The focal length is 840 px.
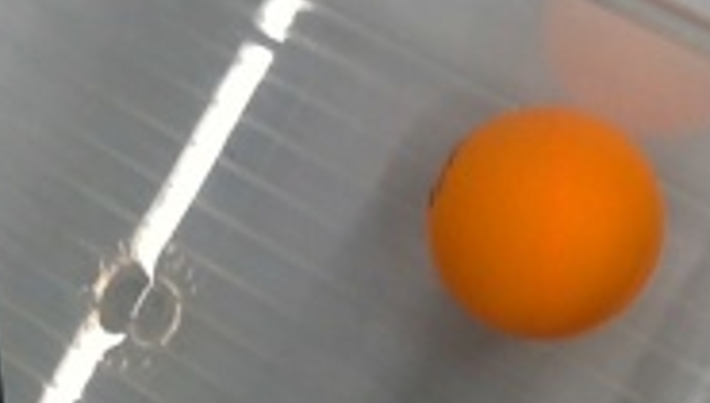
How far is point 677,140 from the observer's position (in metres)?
0.174

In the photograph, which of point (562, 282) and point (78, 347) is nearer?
point (562, 282)

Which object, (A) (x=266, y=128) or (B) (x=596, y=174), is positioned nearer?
(B) (x=596, y=174)

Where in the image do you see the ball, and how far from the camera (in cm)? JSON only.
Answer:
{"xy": [546, 224], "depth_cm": 13.4}

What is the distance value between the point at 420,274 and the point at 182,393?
0.060m

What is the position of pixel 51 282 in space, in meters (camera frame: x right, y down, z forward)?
(-0.071, 0.019, 0.192)

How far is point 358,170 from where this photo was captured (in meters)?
0.182

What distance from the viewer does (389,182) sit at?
18.1 centimetres

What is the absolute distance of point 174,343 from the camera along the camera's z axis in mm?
186

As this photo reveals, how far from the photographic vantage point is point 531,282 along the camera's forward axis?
0.136m

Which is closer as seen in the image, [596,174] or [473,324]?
[596,174]

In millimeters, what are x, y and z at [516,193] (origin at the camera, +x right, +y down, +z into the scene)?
(26, -1, 136)

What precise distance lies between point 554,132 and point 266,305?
3.03 inches

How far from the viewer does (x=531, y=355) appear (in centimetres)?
17.4

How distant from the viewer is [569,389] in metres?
0.173

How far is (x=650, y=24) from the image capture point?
17.6 cm

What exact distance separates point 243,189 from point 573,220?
0.260 ft

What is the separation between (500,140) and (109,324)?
0.101 meters
